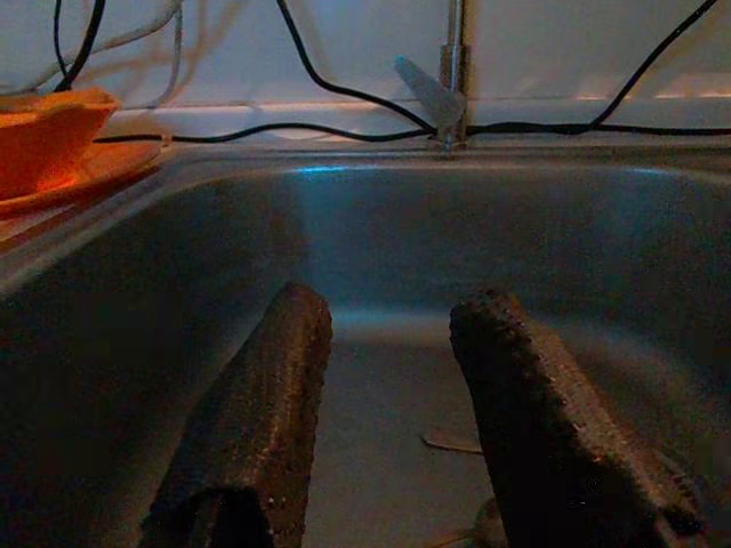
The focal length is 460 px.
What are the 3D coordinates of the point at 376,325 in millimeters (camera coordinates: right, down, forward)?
(10, 54, 441)

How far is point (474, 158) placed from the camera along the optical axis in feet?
1.32

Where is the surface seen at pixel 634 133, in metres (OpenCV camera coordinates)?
(0.263, -0.134, 0.444)

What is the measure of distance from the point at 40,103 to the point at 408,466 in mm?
423

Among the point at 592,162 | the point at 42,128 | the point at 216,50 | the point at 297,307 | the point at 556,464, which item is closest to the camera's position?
the point at 556,464

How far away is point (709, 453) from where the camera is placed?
32.4 cm

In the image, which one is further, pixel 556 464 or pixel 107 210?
pixel 107 210

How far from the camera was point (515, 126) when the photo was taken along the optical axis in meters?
0.46

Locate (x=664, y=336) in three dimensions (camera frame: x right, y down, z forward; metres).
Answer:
(0.250, 0.056, 0.380)

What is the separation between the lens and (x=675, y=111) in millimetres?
440

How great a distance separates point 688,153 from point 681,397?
20.3cm

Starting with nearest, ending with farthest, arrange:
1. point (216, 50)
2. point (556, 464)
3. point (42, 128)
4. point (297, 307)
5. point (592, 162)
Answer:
point (556, 464)
point (297, 307)
point (42, 128)
point (592, 162)
point (216, 50)

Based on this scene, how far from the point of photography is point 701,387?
35.0 centimetres

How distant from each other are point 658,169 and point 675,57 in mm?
141

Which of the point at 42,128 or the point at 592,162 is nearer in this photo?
the point at 42,128

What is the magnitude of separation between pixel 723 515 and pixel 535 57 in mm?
397

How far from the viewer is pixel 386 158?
41.0cm

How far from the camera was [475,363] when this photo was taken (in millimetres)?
92

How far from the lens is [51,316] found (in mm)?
237

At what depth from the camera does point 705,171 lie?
1.160 ft

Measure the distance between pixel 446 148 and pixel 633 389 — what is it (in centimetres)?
26.1

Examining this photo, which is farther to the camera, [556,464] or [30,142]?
[30,142]

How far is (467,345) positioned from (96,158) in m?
0.37
